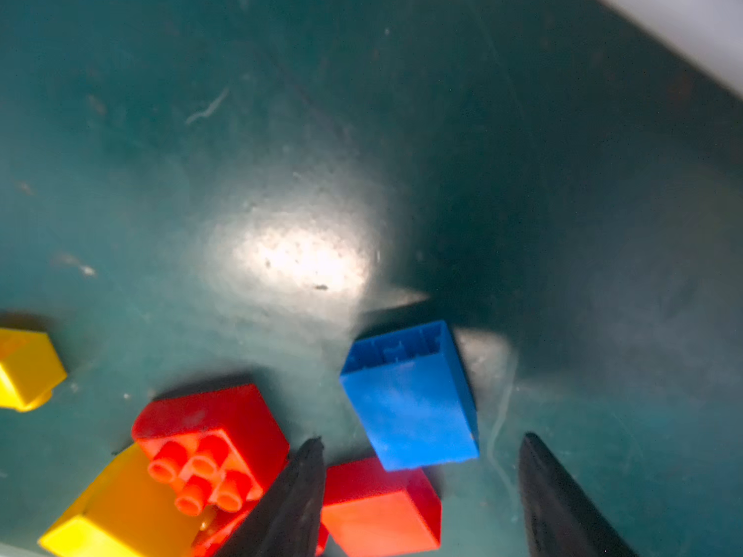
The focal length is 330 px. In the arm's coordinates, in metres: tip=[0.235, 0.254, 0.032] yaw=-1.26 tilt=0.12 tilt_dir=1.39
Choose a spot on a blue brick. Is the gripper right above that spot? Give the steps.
Blue brick: at (410, 397)
Where the gripper would land: (414, 445)
Offset right in the picture ~ -0.002 m
Offset up in the picture ~ 0.017 m
Picture right, in the arm's axes = (cos(yaw), sin(yaw)) = (cos(-1.26), sin(-1.26)) = (0.306, -0.952)
Picture up, in the arm's axes = (-sin(yaw), cos(yaw)) = (0.952, 0.306)
Move = offset right * picture right + offset up * picture up = -0.002 * (0.306, -0.952) + 0.017 * (0.952, 0.306) = (0.016, 0.007) m
New position = tip + move = (0.235, 0.254) + (0.016, 0.007) = (0.251, 0.261) m
Distance to move = sqrt(0.016**2 + 0.007**2) = 0.017 m
Lined up (within 0.02 m)? 0.017 < 0.02, so yes
